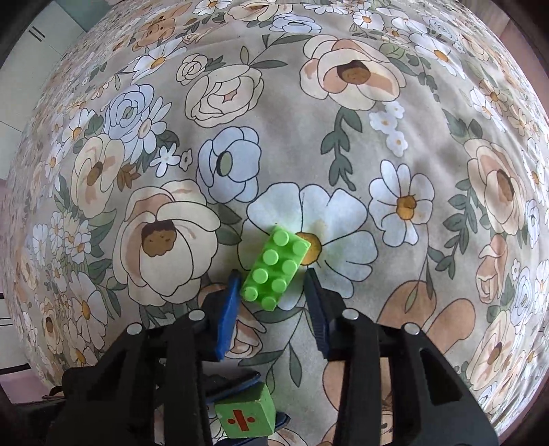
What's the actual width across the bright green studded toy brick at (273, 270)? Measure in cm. Around 2.0 cm across.
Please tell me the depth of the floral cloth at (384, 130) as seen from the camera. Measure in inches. 4.6 in or so.
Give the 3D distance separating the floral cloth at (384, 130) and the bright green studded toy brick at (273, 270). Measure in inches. Just about 4.5 in.
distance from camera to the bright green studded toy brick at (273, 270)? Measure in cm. About 10.3 cm.
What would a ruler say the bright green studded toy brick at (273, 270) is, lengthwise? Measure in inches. That's around 1.5 in.
